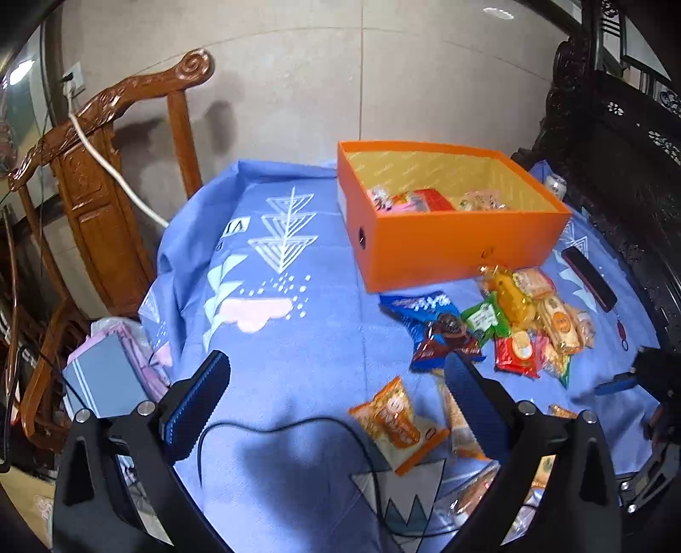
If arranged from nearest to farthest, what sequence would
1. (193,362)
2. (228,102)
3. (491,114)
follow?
(193,362) < (228,102) < (491,114)

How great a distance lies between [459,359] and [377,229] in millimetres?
170

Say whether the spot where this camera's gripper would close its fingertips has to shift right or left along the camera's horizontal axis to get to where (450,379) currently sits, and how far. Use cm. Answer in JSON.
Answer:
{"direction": "right", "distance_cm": 4.9}

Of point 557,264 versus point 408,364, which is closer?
point 408,364

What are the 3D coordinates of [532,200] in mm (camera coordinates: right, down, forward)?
(348, -142, 356)

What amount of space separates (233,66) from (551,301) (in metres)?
0.66

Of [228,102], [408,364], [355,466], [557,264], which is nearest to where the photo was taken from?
[355,466]

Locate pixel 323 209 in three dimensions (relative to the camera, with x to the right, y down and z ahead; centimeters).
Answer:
(-2.3, -12.3, 44.5)

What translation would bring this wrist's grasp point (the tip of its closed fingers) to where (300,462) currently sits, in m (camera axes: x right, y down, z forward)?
(-0.032, 0.129, 0.062)

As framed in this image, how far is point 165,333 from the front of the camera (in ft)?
1.42

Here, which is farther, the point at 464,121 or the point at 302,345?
the point at 464,121

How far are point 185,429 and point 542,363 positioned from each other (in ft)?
1.14

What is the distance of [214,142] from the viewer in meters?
0.46

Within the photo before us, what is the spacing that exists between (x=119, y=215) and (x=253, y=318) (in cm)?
38.1

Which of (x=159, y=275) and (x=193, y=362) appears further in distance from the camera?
(x=159, y=275)

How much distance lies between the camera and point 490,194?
0.44m

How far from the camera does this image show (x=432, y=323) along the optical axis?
0.794ft

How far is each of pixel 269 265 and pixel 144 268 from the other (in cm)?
33.6

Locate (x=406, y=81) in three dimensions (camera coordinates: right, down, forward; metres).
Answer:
(0.144, -0.409, 0.413)

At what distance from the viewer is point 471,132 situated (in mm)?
503

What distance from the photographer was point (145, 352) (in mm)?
448

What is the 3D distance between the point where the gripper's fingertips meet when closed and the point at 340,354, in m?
0.15

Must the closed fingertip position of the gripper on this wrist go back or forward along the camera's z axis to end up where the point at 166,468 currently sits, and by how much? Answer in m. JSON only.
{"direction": "back", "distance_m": 0.091}

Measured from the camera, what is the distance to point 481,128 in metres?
0.49

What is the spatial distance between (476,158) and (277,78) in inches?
16.39

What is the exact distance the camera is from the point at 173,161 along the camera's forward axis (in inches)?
18.50

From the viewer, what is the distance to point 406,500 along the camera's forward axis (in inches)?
6.48
